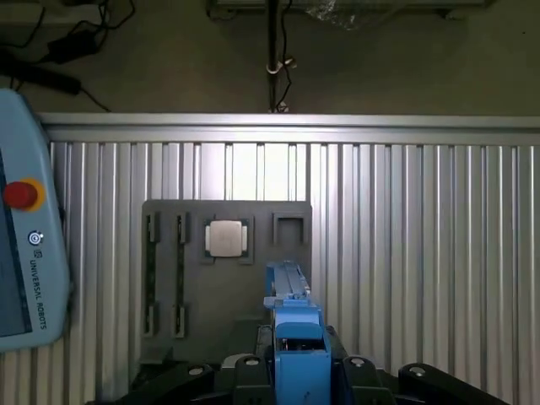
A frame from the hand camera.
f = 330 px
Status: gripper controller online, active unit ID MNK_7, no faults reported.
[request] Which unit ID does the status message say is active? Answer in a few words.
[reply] MNK_7
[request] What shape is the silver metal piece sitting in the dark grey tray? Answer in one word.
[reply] Square
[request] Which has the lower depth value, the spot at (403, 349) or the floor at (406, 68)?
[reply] The spot at (403, 349), by the look of it.
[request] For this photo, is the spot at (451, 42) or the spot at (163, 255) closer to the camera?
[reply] Going with the spot at (163, 255).
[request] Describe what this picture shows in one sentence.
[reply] A gripper with blue parts is over a dark grey tray holding a square silver piece, on a ridged metal table with a Universal Robots control device at the left.
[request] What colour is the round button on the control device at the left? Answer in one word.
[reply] Red
